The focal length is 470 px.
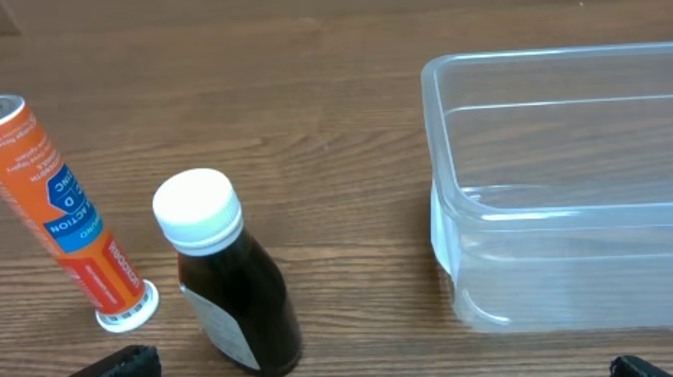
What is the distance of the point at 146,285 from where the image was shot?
0.281 meters

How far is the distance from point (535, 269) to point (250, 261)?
12.4cm

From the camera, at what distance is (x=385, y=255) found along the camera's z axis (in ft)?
0.950

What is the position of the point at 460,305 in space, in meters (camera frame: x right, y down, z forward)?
(0.063, 0.060, 0.230)

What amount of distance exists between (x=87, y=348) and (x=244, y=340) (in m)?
0.111

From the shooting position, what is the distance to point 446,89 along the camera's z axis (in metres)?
0.268

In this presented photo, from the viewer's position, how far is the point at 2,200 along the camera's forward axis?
376mm

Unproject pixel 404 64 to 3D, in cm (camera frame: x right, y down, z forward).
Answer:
(6.9, -12.5, 47.1)

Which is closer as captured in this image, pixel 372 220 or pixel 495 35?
pixel 372 220

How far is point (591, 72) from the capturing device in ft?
0.849

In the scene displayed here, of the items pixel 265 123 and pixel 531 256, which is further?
pixel 265 123

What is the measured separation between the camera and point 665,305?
21.4 centimetres

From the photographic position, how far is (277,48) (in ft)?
1.727

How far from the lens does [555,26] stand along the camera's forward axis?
0.502 metres

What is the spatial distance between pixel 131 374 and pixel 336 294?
190mm

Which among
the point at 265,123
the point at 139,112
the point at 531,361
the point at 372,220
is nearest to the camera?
the point at 531,361

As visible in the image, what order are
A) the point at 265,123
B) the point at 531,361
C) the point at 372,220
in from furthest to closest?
1. the point at 265,123
2. the point at 372,220
3. the point at 531,361

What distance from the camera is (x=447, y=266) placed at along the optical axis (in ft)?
0.679

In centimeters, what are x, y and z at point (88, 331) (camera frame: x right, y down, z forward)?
(-14.0, 8.2, 27.5)

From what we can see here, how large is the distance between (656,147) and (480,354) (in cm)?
19.1

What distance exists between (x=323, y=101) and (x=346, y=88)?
2.8cm

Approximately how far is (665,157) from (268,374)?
29.1 cm

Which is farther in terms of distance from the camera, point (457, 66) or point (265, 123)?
point (265, 123)
